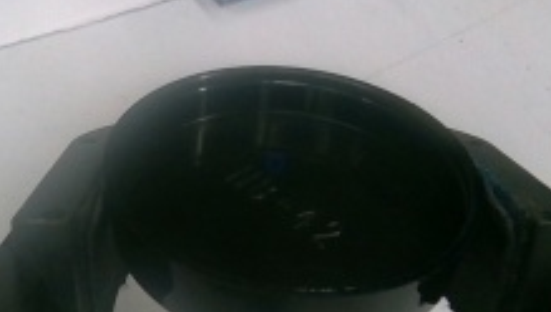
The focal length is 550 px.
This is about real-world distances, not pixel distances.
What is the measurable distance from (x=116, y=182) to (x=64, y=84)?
10.3cm

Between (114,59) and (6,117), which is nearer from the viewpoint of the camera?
(6,117)

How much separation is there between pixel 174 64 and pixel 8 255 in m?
0.130

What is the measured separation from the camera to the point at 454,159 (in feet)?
0.306

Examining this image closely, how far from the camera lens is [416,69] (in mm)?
226

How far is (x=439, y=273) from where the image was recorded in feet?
0.250

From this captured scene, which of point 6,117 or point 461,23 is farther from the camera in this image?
point 461,23

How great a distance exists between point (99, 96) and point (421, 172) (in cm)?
11.1

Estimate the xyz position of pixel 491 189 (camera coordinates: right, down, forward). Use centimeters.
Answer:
(3.2, 0.5, 8.4)

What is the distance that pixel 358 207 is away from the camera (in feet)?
0.325

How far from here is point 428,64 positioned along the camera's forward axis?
0.755 ft

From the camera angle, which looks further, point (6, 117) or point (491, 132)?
point (491, 132)

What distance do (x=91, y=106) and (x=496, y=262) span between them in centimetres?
12.9

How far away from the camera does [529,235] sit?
7.3 centimetres

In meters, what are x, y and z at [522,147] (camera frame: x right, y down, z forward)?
(0.094, -0.003, 0.217)

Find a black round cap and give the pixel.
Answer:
[290,202]

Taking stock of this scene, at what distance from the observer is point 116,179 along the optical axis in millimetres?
81

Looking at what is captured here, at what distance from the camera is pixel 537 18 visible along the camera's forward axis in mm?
276
